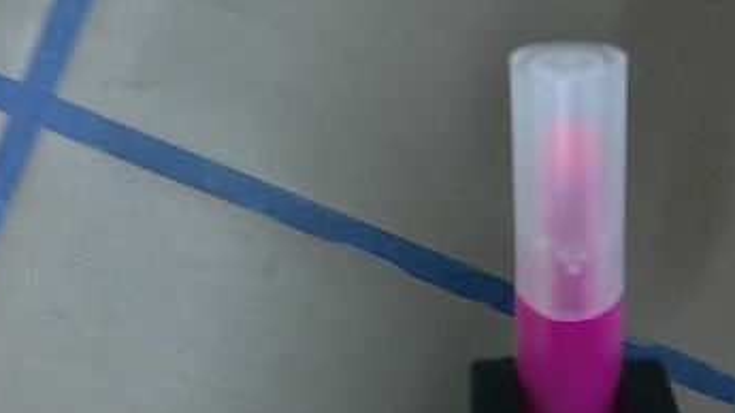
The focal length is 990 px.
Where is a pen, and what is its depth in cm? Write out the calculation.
Position in the image: (565, 84)
Opposite edges: (516, 308), (621, 308)
Span in the image = 621 - 516 = 105 px
Real span ≈ 1.6 cm
Depth = focal length * real span / span in the image = 990 * 1.6 / 105 = 15.1 cm
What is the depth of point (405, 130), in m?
0.288
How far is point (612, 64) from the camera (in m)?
0.143
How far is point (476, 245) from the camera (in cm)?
29.7
